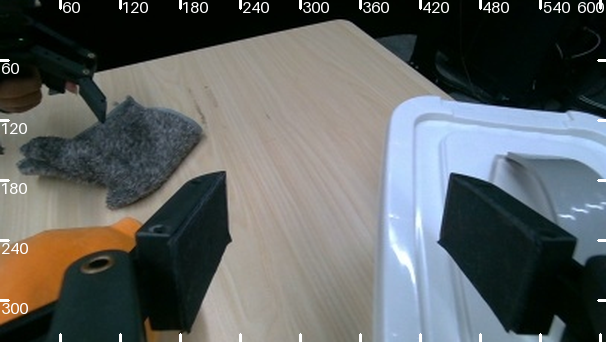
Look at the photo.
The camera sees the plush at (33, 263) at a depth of nineteen centimetres.
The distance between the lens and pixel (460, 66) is one hundred fifty-eight centimetres.
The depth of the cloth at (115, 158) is thirty-four centimetres.
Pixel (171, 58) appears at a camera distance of fifty-four centimetres.
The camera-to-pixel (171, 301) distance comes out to seven centimetres.
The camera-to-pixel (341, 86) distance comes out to forty-nine centimetres.
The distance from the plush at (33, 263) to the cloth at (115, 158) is seventeen centimetres.
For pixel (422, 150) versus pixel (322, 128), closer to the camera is pixel (422, 150).
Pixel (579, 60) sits one hundred forty-two centimetres from the camera.
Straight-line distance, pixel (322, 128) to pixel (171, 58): thirty centimetres.
